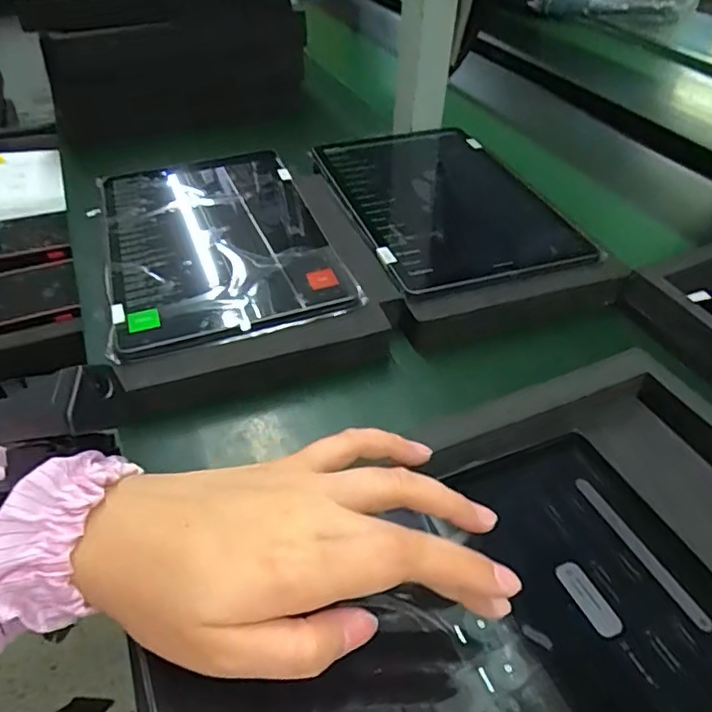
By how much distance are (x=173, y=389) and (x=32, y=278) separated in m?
0.290

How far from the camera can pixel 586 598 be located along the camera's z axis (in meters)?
0.262

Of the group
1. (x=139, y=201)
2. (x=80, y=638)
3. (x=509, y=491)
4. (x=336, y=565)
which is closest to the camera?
(x=336, y=565)

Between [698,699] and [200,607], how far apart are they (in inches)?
8.13

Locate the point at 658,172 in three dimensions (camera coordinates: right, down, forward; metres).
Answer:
(0.400, -0.243, 0.749)

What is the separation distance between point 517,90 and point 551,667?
63.2 centimetres

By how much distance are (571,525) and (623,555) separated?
1.08 inches

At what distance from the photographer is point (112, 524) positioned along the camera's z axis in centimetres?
21.0

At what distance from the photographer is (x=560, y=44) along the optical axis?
4.026 ft

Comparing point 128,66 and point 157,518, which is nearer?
point 157,518

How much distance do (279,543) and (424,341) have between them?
242 mm

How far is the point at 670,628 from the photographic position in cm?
25.6

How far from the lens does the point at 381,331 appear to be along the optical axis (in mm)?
395

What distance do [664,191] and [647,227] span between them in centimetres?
5.1

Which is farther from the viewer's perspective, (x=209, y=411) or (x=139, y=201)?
(x=139, y=201)

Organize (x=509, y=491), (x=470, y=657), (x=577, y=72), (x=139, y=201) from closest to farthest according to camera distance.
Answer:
(x=470, y=657) < (x=509, y=491) < (x=139, y=201) < (x=577, y=72)

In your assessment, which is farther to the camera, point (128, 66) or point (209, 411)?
point (128, 66)

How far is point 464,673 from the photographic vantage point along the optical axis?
23.2 cm

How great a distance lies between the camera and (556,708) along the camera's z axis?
22.6 centimetres

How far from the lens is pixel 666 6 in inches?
57.77

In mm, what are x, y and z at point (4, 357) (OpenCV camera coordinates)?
(-291, 2, 470)

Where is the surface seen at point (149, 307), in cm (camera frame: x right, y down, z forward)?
(-14.4, -3.4, 39.7)

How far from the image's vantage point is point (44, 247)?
0.570 m
